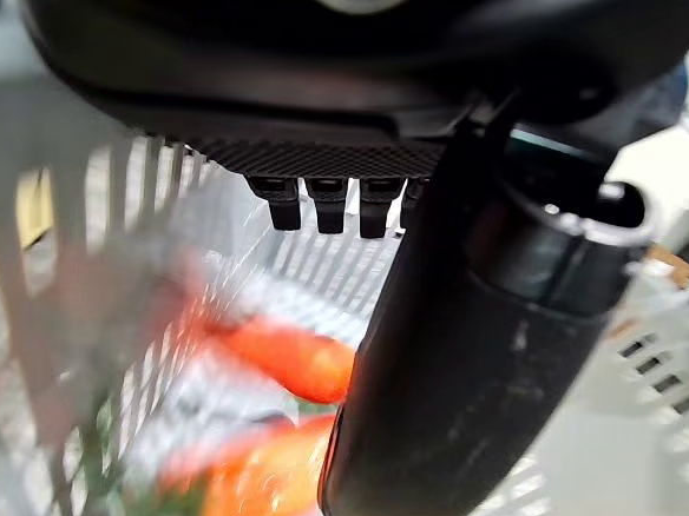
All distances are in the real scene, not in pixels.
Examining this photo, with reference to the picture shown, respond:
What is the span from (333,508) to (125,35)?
110 millimetres

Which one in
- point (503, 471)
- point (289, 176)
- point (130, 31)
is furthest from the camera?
point (289, 176)

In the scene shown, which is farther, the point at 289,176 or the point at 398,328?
the point at 289,176

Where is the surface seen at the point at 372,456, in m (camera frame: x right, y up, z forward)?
(0.006, -0.045, 0.078)

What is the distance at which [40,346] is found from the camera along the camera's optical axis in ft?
0.361

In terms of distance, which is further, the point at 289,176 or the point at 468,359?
the point at 289,176

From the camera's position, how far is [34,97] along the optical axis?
7.7 centimetres

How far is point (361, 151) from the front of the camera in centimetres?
7.1

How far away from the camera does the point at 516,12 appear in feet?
0.135

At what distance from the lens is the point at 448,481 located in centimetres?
7.7

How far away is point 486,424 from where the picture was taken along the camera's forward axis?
0.066 metres

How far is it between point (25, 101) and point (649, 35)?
10.8cm

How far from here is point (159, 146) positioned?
0.126 metres

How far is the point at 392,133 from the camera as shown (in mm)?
58

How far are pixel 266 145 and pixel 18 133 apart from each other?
55 millimetres

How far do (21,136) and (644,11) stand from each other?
11.0 centimetres

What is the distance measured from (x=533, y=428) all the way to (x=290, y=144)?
0.232 ft

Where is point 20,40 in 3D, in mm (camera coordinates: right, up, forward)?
(-61, 41, 69)

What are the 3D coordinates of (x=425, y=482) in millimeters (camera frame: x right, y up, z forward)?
(18, -50, 78)

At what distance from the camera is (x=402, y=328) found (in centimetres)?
6.4

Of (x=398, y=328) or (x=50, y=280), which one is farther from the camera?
(x=50, y=280)

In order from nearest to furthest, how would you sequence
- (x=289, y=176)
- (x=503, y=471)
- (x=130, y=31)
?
(x=130, y=31)
(x=503, y=471)
(x=289, y=176)
